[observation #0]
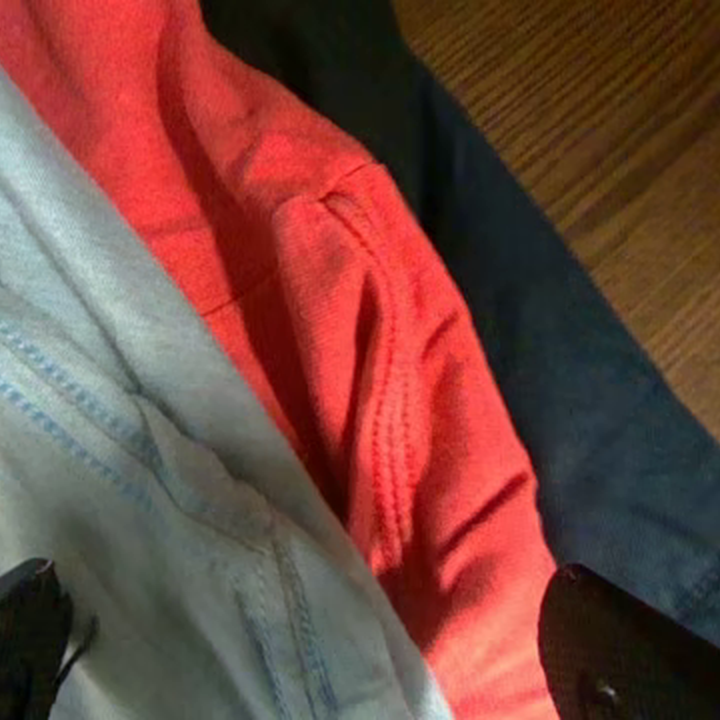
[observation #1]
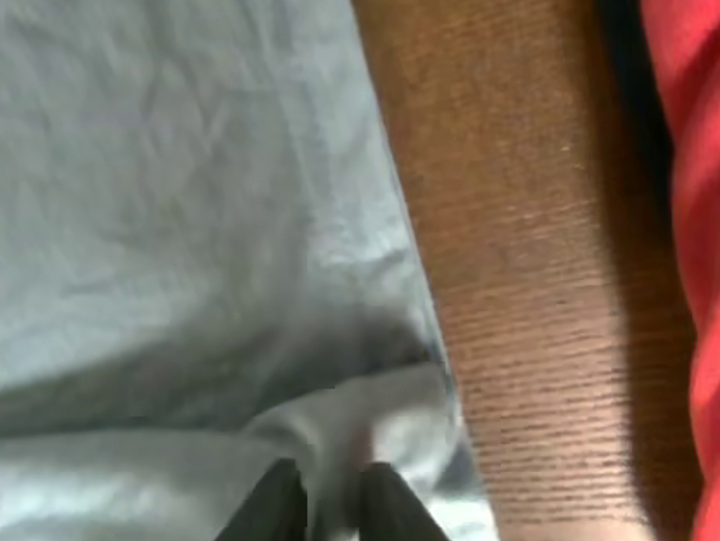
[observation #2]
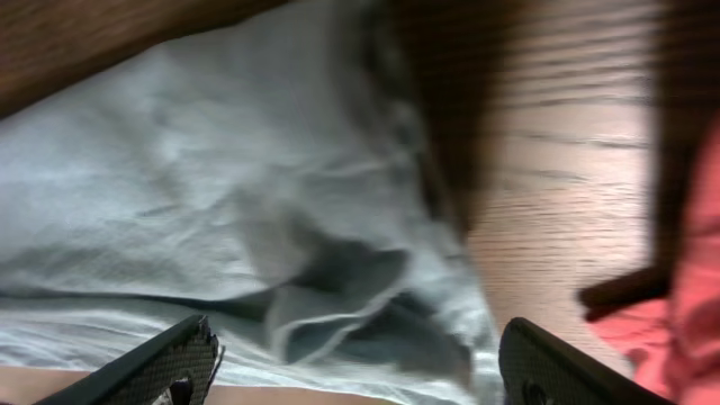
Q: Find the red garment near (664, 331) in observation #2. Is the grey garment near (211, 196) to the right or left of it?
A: left
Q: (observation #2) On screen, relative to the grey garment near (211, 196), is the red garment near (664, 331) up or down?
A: down
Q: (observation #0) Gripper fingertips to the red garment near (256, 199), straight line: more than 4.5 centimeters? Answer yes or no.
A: yes
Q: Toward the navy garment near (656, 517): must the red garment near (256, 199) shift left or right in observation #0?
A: right
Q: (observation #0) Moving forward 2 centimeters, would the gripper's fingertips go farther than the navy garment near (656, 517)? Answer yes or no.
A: no
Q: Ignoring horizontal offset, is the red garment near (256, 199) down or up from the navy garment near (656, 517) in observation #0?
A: up
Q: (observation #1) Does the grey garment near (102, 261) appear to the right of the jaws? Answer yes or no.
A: no
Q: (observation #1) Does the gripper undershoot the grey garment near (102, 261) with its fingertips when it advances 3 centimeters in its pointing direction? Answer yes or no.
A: yes
